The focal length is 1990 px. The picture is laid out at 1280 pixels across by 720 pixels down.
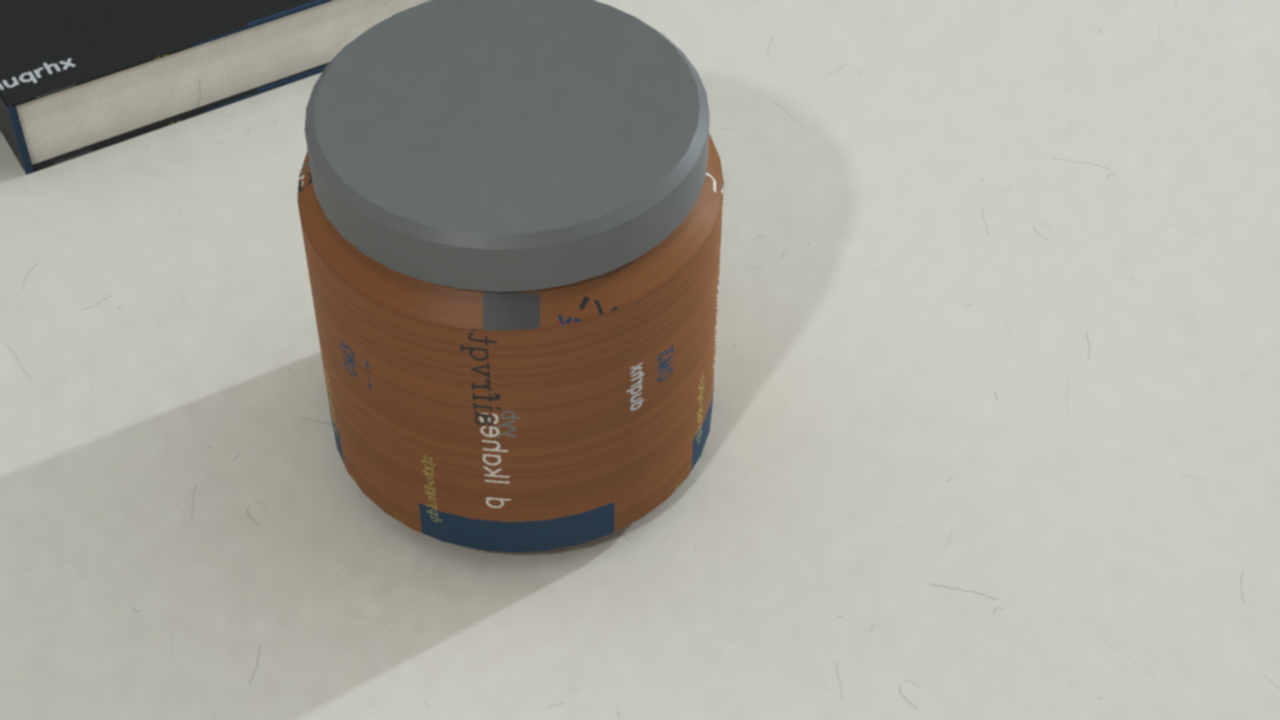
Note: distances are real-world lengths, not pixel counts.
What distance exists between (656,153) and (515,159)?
0.090 ft

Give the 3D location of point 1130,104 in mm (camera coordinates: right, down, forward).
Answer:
(135, -70, 549)

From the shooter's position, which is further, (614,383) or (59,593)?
(59,593)

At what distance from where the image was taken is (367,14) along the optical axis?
55.4cm

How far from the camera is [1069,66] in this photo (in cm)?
56.0

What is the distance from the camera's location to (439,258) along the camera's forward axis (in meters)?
0.38

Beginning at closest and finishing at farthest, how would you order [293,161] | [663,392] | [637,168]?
[637,168] → [663,392] → [293,161]

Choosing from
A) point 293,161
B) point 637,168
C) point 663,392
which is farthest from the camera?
point 293,161

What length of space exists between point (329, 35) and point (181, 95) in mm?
44

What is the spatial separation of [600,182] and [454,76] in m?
0.04

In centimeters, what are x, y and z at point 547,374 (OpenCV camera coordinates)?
(-1.8, 0.3, 39.2)

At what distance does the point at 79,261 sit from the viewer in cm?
50.2

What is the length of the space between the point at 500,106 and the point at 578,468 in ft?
0.25

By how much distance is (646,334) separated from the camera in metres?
0.40

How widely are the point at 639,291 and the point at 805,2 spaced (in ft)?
0.71

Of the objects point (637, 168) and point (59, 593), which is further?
point (59, 593)

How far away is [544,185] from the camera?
381 mm

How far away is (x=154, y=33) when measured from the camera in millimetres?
529

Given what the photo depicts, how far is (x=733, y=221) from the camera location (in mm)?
515

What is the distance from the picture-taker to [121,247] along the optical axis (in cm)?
50.6

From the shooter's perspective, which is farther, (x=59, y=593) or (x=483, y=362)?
(x=59, y=593)

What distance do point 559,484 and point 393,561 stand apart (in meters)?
0.05

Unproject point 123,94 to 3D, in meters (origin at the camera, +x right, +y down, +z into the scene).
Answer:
(-0.137, -0.070, 0.527)
